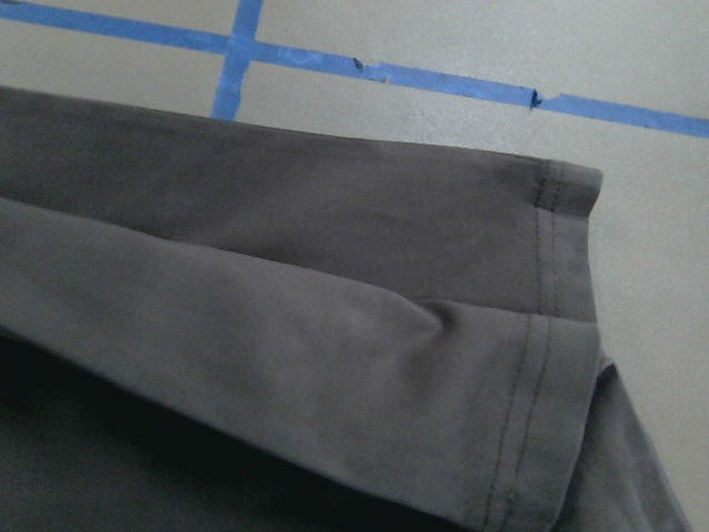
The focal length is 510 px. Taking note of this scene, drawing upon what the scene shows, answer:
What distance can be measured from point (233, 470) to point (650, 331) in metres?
0.154

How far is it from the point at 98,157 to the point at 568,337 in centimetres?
17.4

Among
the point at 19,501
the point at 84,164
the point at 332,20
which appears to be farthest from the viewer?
the point at 332,20

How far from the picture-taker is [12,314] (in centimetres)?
15.1

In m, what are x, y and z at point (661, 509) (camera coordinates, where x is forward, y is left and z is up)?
(0.163, -0.098, -0.079)

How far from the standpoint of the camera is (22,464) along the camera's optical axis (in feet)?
0.488

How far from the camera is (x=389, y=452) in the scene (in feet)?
0.501

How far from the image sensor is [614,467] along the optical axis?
0.531ft

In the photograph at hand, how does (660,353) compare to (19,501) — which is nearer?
(19,501)

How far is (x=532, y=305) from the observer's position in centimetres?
18.4

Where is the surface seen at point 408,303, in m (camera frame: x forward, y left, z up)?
(0.172, -0.018, -0.013)

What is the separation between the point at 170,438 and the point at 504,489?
0.101m

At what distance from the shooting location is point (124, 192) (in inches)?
7.12

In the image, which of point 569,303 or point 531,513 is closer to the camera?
point 531,513

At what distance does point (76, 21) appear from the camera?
8.04 inches

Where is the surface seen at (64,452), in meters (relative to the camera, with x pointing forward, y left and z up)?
(0.151, 0.086, -0.056)

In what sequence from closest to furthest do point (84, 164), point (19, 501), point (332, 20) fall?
point (19, 501)
point (84, 164)
point (332, 20)

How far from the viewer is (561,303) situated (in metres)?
0.186

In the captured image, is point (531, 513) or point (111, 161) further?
point (111, 161)

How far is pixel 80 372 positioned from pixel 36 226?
0.049 m

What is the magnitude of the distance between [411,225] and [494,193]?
3.6 cm

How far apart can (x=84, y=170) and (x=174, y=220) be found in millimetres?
37

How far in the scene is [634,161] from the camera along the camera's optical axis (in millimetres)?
215
